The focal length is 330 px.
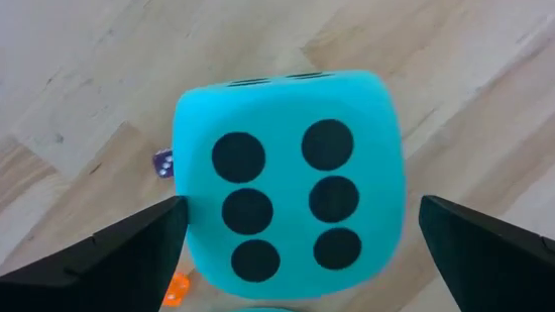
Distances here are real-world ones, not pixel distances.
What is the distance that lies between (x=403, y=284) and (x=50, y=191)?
0.225 metres

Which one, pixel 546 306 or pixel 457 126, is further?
pixel 457 126

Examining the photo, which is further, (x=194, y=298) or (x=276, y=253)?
(x=194, y=298)

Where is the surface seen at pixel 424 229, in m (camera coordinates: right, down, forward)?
(0.048, 0.024, 0.107)

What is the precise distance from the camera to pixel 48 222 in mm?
190

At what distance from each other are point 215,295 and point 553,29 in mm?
254

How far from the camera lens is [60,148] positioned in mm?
179

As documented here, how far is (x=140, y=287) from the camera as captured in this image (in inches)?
3.08

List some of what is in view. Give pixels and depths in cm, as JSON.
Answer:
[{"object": "teal die", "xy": [288, 184], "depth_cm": 11.2}]

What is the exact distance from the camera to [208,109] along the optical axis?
10.7 cm

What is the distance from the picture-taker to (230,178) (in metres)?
0.111

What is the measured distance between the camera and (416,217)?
205mm

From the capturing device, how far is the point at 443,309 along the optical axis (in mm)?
225

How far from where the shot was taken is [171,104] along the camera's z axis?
0.582ft

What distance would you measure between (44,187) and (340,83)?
177 mm

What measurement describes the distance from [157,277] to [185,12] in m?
0.133

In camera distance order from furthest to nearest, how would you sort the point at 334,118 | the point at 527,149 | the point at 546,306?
the point at 527,149 > the point at 334,118 > the point at 546,306

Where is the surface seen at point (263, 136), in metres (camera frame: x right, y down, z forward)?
(-0.005, -0.006, 0.108)
